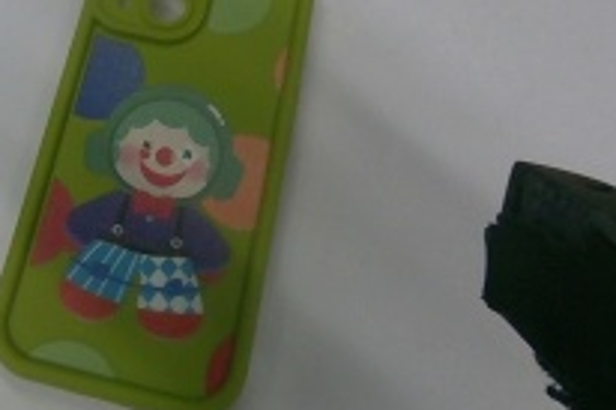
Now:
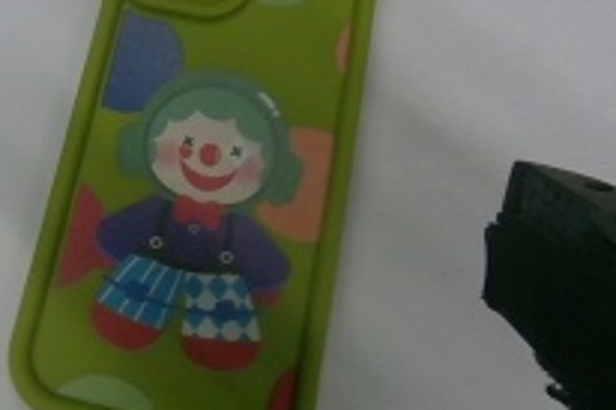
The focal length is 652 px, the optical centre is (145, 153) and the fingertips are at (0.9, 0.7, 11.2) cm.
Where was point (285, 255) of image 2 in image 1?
[226, 241]
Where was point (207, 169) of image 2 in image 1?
[163, 168]
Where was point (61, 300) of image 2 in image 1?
[34, 276]
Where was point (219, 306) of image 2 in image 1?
[169, 284]
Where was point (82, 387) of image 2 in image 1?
[51, 350]
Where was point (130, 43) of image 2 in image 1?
[99, 61]
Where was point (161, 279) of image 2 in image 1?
[120, 260]
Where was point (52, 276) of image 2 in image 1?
[27, 256]
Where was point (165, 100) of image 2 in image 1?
[128, 110]
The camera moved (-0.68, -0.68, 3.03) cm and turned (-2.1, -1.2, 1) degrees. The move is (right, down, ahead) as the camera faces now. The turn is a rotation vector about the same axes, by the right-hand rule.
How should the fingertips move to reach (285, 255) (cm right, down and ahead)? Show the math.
Same point in image 1: (226, 241)
Lens distortion: small
With the camera's turn undone = (226, 241) rotated by (2.1, 1.2, -1) degrees = (241, 215)
Disparity in x = 241 - 285 = -44 px
Pixels from centre = 241 - 145 = 96 px
Depth = (focal length * move right - pixels from centre * move ahead) / disparity = (652 * (-0.68) - 96 * 3.03) / (-44) = (-443.36 - 290.88) / (-44) = -734.24 / (-44) = 16.7 cm
Right of the camera = (x - centre x) * depth / focal length = (285 - 145) * 16.7 / 652 = 3.6 cm
Down from the camera = (y - centre y) * depth / focal length = (255 - 153) * 16.7 / 652 = 2.6 cm
From the fingertips = (right, down, depth) - fingertips = (3.6, 2.6, 16.7) - (0.9, 0.7, 11.2) = (2.7, 1.9, 5.5) cm
Is that point where the fingertips would close? no
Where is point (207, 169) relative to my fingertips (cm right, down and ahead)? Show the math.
Same point in image 1: (163, 168)
Lens distortion: small
With the camera's turn undone = (163, 168) rotated by (2.1, 1.2, -1) degrees = (177, 144)
Disparity in x = 177 - 207 = -30 px
Pixels from centre = 177 - 145 = 32 px
Depth = (focal length * move right - pixels from centre * move ahead) / disparity = (652 * (-0.68) - 32 * 3.03) / (-30) = (-443.36 - 96.96) / (-30) = -540.32 / (-30) = 18.0 cm
Right of the camera = (x - centre x) * depth / focal length = (207 - 145) * 18.0 / 652 = 1.7 cm
Down from the camera = (y - centre y) * depth / focal length = (169 - 153) * 18.0 / 652 = 0.4 cm
From the fingertips = (right, down, depth) - fingertips = (1.7, 0.4, 18.0) - (0.9, 0.7, 11.2) = (0.8, -0.3, 6.8) cm
Is that point where the fingertips would close? no
